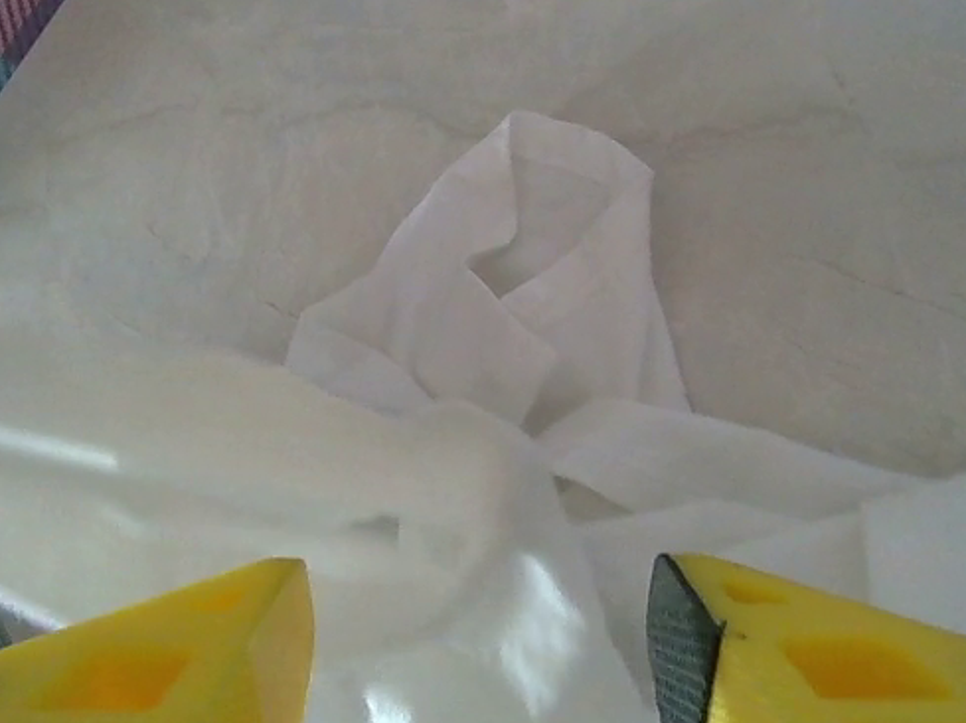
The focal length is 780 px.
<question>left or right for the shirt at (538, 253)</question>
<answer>Right.</answer>
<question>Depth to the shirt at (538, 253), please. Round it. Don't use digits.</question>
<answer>Thirty-three centimetres.</answer>
